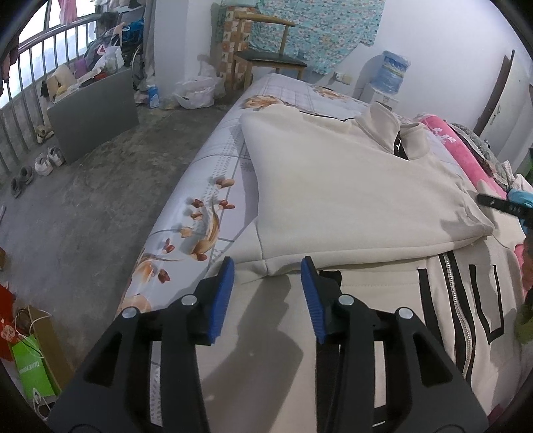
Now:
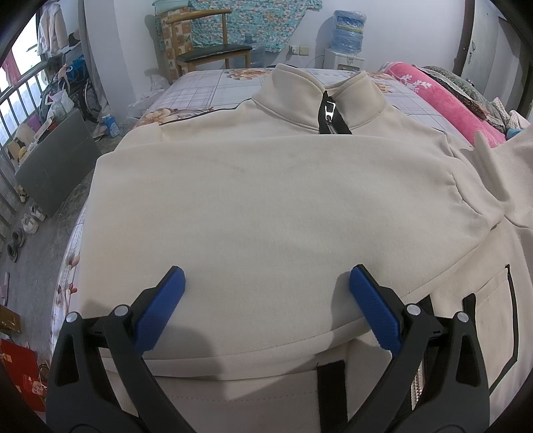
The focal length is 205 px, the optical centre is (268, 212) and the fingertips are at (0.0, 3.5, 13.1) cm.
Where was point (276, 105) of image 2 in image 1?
[372, 130]
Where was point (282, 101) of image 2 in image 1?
[376, 129]
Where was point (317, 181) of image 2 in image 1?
[404, 181]
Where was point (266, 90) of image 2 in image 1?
[366, 117]
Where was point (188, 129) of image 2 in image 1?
[316, 123]
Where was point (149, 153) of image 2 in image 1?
[306, 129]
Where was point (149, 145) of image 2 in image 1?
[301, 121]
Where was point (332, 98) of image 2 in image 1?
[399, 136]
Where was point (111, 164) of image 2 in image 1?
[274, 123]
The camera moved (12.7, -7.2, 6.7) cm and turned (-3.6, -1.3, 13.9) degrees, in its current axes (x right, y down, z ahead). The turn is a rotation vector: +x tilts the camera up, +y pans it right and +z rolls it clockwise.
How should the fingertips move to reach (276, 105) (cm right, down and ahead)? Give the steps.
Same point in image 1: (372, 130)
Lens distortion: too large to triangulate
Depth by eye ≈ 20.3 cm
Right of the camera ≈ 0.9 cm
Down from the camera ≈ -11.7 cm
From the fingertips = (right, down, depth) - fingertips = (0.9, -11.7, 20.3) - (0.0, 3.5, 13.1) = (0.9, -15.2, 7.2) cm
Would the fingertips close on that exact spot? no
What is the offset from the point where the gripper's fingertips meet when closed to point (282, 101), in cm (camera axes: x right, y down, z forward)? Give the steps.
Same point in image 1: (376, 129)
Lens distortion: too large to triangulate
Depth by eye ≈ 20.1 cm
Right of the camera ≈ 1.6 cm
Down from the camera ≈ -12.2 cm
From the fingertips = (right, down, depth) - fingertips = (1.6, -12.2, 20.1) - (0.0, 3.5, 13.1) = (1.6, -15.7, 7.0) cm
Would the fingertips close on that exact spot? no
